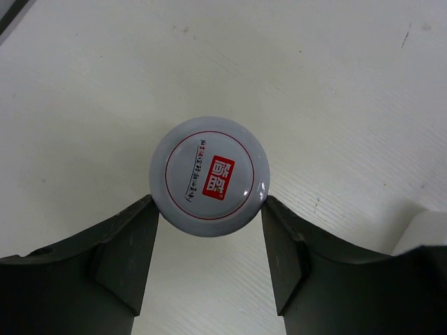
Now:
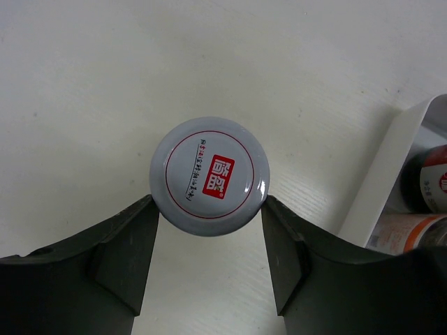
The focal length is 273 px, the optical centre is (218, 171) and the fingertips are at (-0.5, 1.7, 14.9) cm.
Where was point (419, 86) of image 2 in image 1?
[445, 183]
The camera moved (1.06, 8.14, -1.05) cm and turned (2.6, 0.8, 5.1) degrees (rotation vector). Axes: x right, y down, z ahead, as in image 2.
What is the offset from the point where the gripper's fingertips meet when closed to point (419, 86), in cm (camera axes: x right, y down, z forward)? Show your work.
Match in image 1: (445, 183)
Lens distortion: small
Without the rotation = (445, 183) rotated by (-2.6, -0.8, -5.1) degrees = (440, 175)
Parallax in y = 175 - 86 = 89 px
Pixels from centre = 175 - 171 = 4 px
Depth = (focal length * move down - pixels from centre * move ahead) / parallax = (273 * 8.14 - 4 * (-1.05)) / 89 = (2222.22 - (-4.2)) / 89 = 2226.42 / 89 = 25.0 cm
Right of the camera ~ 18.7 cm
Down from the camera ~ -7.8 cm
Offset = (right, down, depth) - fingertips = (18.7, -7.8, 25.0) - (-0.5, 1.7, 14.9) = (19.2, -9.5, 10.1) cm
Would the fingertips close on that exact spot? no
